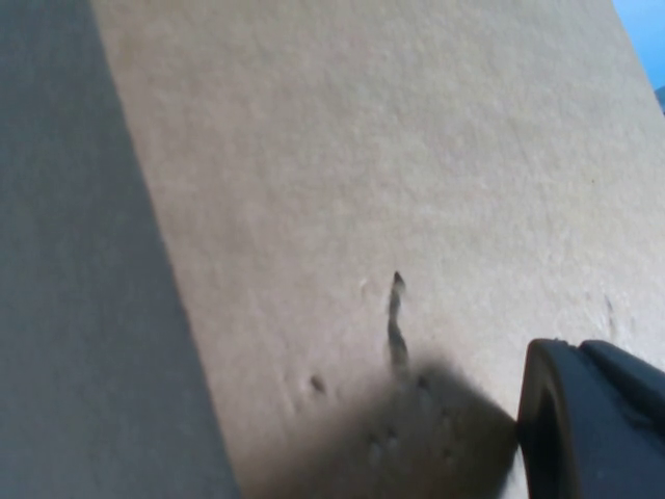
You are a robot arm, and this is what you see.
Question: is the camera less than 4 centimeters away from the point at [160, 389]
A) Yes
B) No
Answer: B) No

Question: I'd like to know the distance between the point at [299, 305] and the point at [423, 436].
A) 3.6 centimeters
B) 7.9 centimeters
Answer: A) 3.6 centimeters

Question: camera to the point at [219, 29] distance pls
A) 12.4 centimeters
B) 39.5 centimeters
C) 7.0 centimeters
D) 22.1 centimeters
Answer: A) 12.4 centimeters

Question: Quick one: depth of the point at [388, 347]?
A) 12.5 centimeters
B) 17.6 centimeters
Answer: A) 12.5 centimeters

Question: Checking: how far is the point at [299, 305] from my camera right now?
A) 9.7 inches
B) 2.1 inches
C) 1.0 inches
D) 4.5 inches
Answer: D) 4.5 inches

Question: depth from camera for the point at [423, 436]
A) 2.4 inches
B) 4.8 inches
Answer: B) 4.8 inches

